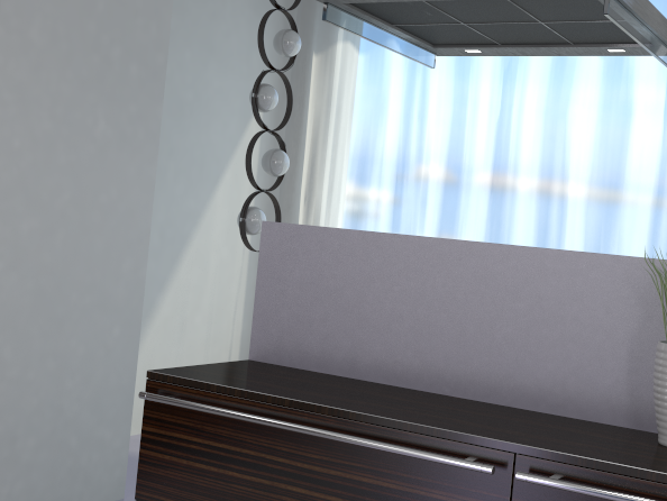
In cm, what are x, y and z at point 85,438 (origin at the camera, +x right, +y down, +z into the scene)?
(-105, 80, 432)

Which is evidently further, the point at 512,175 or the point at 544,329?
the point at 512,175

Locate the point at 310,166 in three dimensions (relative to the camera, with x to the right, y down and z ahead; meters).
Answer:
(-0.15, -0.56, 6.61)

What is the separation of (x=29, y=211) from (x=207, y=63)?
2.39m

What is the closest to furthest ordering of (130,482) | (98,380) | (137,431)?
(98,380), (130,482), (137,431)

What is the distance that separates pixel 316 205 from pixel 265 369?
11.9 feet

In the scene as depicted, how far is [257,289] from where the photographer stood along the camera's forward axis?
3206mm

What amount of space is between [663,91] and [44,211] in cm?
335

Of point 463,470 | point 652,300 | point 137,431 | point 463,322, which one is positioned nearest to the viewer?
point 463,470

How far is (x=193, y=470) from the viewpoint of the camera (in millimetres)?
2715

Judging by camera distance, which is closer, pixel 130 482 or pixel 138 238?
pixel 138 238

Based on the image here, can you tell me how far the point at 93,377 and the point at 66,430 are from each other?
24 centimetres

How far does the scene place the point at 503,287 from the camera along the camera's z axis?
2.76 metres

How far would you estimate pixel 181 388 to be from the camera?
9.01 feet

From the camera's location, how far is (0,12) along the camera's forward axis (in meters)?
3.74

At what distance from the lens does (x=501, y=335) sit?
9.06 feet

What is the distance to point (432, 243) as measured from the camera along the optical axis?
9.46 ft

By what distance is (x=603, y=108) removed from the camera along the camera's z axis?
18.3 ft

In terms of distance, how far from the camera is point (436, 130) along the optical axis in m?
6.15

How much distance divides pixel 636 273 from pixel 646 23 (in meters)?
0.92

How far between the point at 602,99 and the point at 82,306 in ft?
10.2

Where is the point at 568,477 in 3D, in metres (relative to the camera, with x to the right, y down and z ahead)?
(0.52, 0.50, 2.17)
